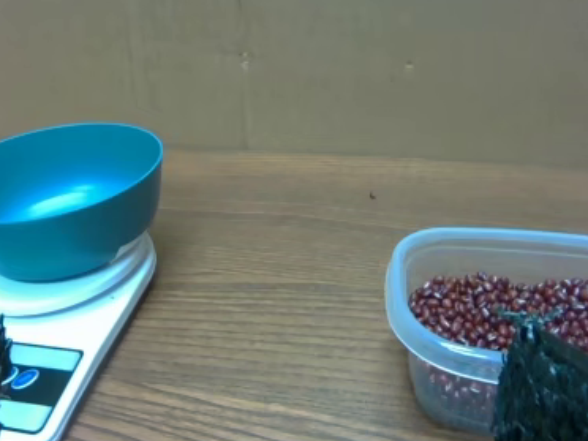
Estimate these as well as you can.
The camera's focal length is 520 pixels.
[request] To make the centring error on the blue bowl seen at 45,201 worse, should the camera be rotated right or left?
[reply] right
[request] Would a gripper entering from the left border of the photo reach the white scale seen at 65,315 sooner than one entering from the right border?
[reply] yes
